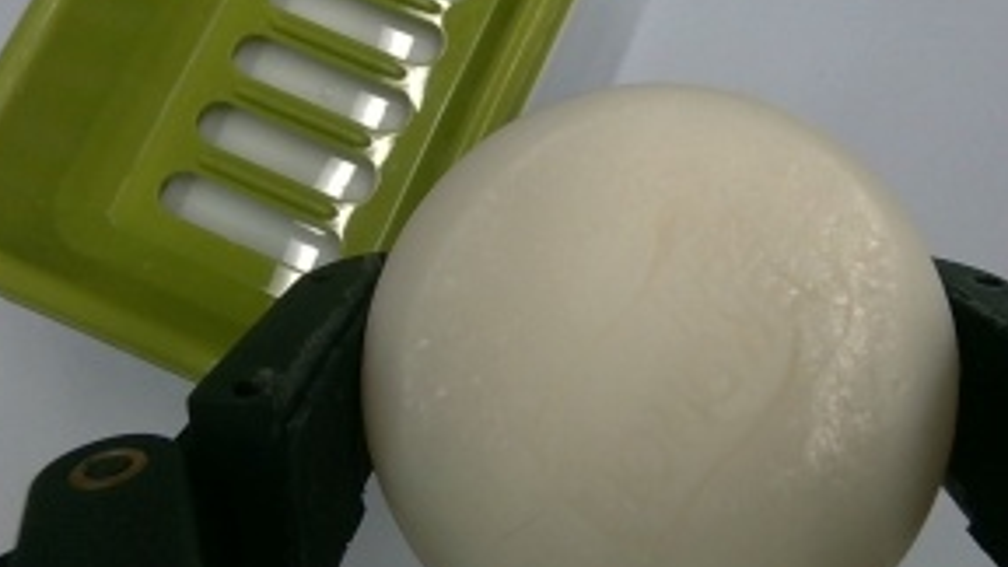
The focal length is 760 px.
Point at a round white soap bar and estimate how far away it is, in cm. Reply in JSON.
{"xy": [663, 372], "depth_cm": 7.3}
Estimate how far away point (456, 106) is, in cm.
17.1
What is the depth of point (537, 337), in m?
0.075
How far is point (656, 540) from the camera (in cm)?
7.1
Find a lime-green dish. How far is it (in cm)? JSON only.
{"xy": [285, 33], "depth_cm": 17.6}
